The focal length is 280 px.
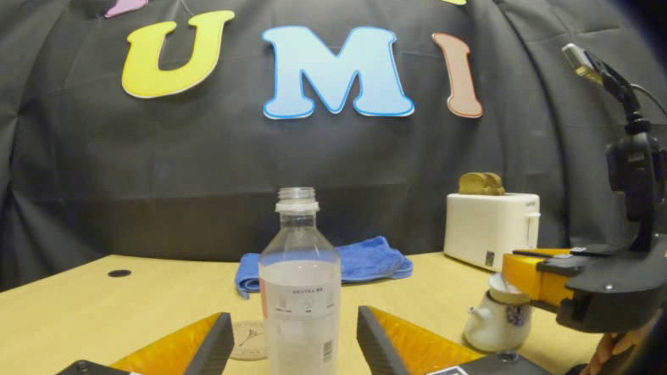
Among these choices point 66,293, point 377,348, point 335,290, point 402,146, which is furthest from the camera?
point 402,146

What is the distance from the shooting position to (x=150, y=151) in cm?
55.9

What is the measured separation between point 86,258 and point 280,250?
0.766 m

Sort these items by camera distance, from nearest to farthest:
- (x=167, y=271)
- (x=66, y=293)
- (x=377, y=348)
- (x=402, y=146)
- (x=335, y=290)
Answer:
(x=377, y=348) → (x=335, y=290) → (x=66, y=293) → (x=167, y=271) → (x=402, y=146)

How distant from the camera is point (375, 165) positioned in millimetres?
647

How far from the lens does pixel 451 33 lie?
71.4 centimetres

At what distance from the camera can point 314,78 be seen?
616 millimetres

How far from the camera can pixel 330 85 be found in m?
0.622

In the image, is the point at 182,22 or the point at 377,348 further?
the point at 182,22

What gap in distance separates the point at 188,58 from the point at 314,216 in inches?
26.87

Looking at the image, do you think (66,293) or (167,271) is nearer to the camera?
(66,293)

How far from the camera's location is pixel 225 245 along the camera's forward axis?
0.599 meters

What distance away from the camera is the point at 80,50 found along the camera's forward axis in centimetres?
49.6

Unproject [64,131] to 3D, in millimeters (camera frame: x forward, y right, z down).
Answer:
(492, -787, -212)

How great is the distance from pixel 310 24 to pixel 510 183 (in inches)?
31.13

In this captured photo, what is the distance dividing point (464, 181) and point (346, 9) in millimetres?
642

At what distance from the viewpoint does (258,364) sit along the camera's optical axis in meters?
0.229

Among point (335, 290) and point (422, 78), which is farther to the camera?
point (422, 78)

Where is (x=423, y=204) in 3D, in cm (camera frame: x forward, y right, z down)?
(66.9, 23.2, 4.8)

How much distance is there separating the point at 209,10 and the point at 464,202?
0.918 m

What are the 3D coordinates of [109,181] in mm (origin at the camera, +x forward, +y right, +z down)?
(535, -582, -23)

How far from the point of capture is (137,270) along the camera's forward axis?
0.492 metres

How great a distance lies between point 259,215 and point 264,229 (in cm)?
4.0
